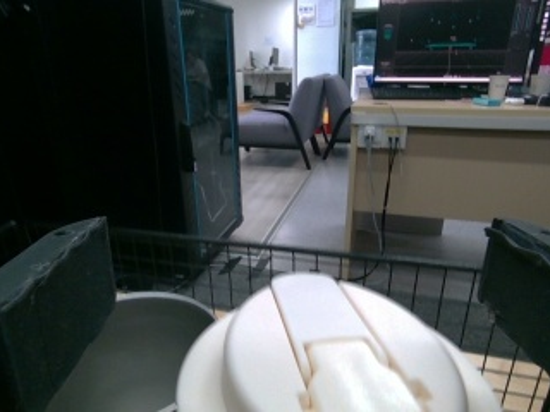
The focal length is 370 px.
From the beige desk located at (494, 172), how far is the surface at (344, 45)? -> 3.17m
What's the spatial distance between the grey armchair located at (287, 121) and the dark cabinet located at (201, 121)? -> 1.63m
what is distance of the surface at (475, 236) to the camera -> 1.97m
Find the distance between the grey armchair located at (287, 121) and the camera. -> 3.00m
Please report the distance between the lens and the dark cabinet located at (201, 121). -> 1.45m
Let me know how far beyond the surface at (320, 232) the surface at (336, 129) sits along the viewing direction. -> 1.31m
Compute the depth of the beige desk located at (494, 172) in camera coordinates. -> 1.31m
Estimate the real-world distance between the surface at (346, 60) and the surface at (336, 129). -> 1.19m
